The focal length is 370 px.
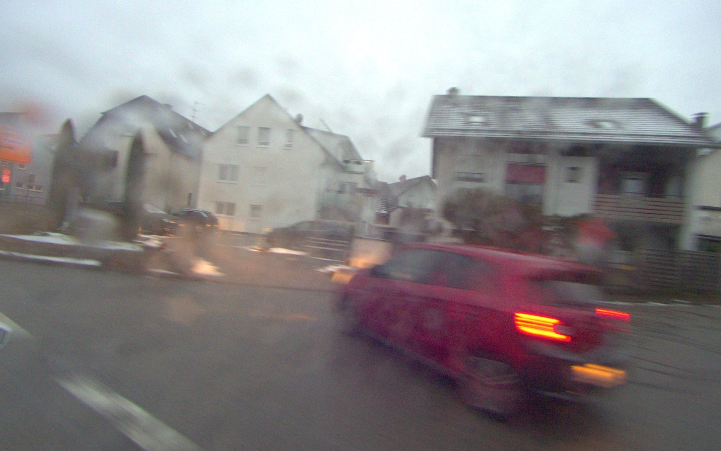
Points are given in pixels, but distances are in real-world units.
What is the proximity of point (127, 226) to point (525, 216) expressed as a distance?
14.6 m

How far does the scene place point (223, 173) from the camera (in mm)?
29616

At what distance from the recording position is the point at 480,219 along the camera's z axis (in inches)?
509

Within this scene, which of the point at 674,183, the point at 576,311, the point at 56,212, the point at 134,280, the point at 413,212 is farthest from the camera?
the point at 413,212

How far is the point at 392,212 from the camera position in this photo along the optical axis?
4959 centimetres

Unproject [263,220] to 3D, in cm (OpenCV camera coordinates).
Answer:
(-767, -115, 2865)

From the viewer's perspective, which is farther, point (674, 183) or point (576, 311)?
point (674, 183)

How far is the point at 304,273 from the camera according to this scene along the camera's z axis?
37.5ft

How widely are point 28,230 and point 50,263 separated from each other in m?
4.13

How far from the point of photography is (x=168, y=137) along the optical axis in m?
31.4

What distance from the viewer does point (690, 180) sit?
16800 millimetres

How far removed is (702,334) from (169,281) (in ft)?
39.0

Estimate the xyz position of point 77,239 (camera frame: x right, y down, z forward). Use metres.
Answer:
(-8.45, 0.13, 11.02)

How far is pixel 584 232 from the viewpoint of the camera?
13.9m

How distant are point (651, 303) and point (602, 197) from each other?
20.6 feet

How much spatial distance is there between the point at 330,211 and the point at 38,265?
22.7 metres

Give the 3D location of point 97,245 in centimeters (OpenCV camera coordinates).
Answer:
(-759, 27, 1064)

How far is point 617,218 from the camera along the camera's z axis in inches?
680

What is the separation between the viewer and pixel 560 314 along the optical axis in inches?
121

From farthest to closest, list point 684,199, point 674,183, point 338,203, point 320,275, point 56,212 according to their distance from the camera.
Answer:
point 338,203 > point 674,183 > point 684,199 > point 56,212 > point 320,275

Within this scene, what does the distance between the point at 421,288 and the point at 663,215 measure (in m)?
18.4

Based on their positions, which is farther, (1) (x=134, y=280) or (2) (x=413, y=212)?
(2) (x=413, y=212)

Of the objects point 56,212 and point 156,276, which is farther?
point 56,212
